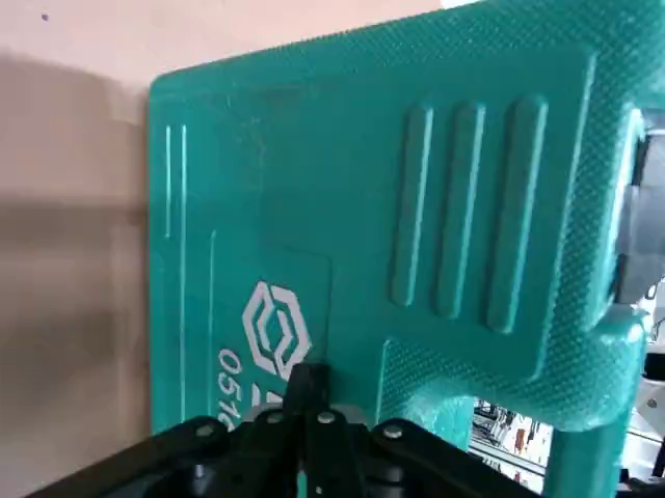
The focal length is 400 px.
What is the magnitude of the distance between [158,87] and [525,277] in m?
0.202

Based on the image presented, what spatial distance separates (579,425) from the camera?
0.098 meters

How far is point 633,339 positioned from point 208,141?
173 millimetres

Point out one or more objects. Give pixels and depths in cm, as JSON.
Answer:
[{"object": "ribbed green plastic lid", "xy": [312, 186], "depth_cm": 14.6}]

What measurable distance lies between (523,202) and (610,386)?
0.048 meters

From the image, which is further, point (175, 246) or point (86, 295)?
point (86, 295)

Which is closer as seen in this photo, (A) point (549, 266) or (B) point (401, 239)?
(A) point (549, 266)

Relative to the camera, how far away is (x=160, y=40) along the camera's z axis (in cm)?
27.9

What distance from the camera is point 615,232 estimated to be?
0.091 metres

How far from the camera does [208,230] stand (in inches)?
7.53

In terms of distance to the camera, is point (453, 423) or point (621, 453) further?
point (453, 423)

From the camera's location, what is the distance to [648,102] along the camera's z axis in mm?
84

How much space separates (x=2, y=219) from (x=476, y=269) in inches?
9.76

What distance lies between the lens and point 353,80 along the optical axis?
0.129 meters

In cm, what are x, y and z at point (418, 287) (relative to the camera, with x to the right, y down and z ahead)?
(2.5, 1.0, 12.1)

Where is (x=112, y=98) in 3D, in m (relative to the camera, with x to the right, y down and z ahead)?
(-0.143, -0.102, 0.258)

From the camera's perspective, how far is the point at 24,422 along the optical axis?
0.801 ft

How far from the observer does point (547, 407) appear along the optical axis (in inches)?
3.93
